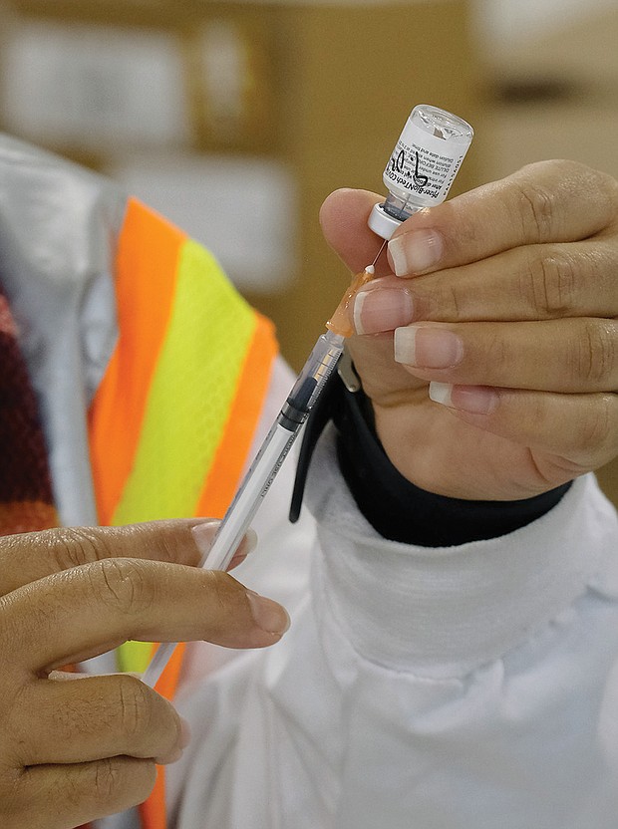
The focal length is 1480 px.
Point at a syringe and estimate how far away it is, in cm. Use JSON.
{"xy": [406, 195], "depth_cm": 36.8}
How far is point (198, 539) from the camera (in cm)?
39.3
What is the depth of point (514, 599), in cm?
43.6
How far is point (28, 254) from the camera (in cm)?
50.8
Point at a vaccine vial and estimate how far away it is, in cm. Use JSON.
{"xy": [421, 165], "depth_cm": 35.8}
